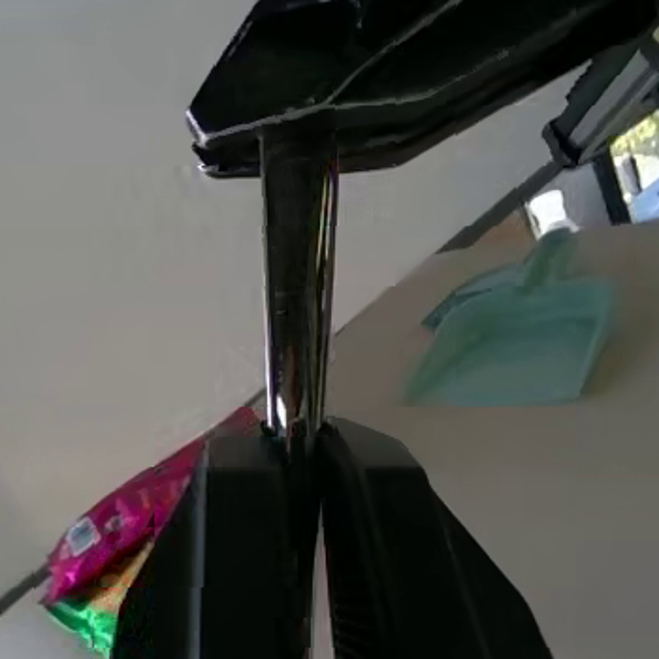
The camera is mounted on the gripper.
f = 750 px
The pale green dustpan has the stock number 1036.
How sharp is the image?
The image is rather soft and slightly blurry, especially in the background.
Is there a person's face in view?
No, there is no face in view.
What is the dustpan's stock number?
Stock number 1036
how big is the object located at x=294, y=262 lengthwise
Use centimeters. No need to be exact. Spell it out.
Four centimetres
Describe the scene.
A tilted view shows dark gripper fingers at the bottom, with a shiny metallic piece rising from between them to a glossy black part above. A pale green dustpan lies on the right, and shiny, colourful packets lie at the lower left. A plain pale surface fills the upper left, and a bright area shows at the far right.
